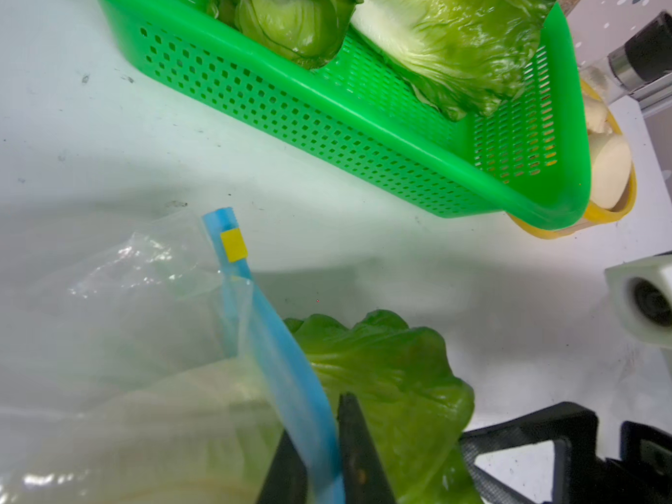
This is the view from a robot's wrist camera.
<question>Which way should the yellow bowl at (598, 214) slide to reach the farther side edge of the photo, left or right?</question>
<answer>left</answer>
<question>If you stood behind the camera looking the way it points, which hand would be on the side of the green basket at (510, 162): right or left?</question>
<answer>right</answer>
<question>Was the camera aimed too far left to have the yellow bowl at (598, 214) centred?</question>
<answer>yes</answer>
